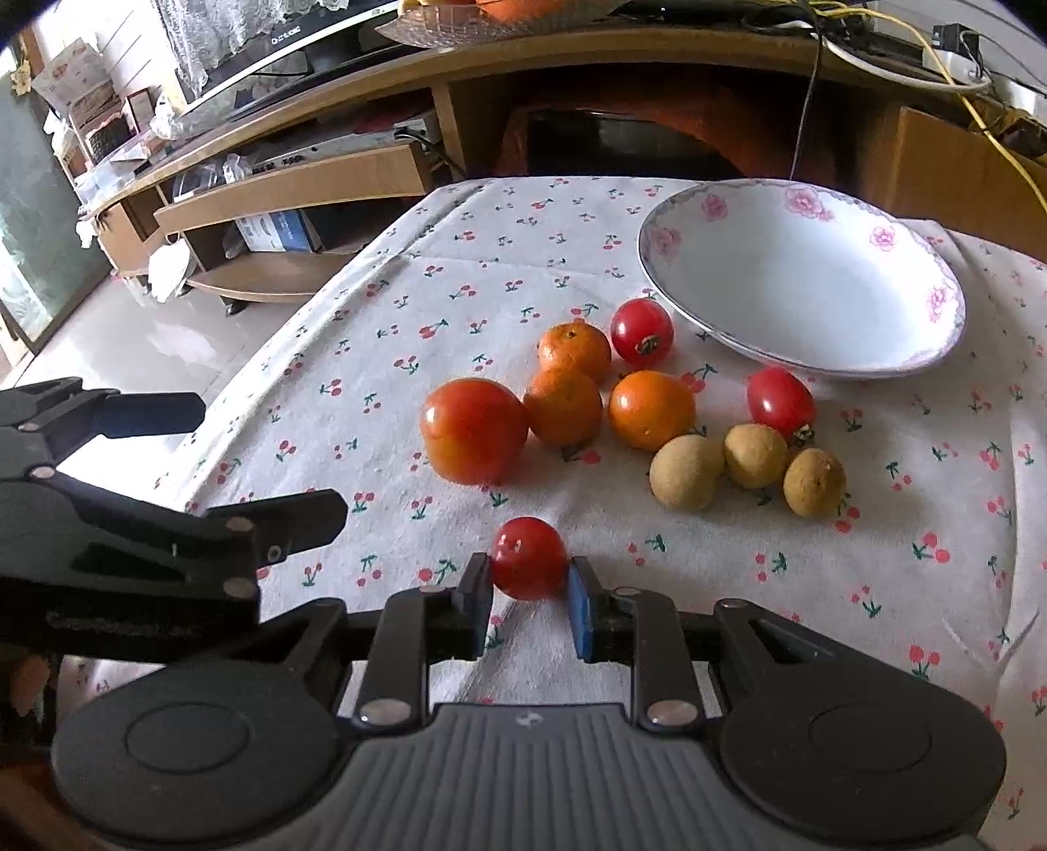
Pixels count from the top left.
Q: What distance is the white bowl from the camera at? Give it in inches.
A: Approx. 9.1 in.
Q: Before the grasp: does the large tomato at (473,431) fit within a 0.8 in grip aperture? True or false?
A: False.
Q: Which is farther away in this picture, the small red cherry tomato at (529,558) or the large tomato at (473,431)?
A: The large tomato.
